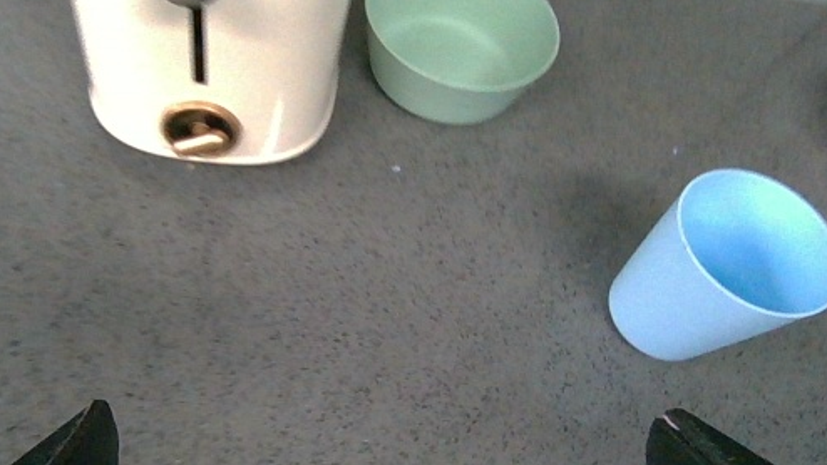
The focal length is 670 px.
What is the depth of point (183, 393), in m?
0.312
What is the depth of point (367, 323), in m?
0.343
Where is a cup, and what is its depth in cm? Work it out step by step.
Position in the image: (740, 261)
Edge pixels: (689, 182), (745, 338)
Apparent span = √((745 - 689)² + (338 - 182)²) = 166 px
Real span ≈ 7.6 cm
Depth = focal length × real span / apparent span = 670 × 7.6 / 166 = 30.7 cm
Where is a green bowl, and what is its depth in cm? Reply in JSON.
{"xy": [461, 32], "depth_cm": 45.2}
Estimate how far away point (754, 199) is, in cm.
32.5
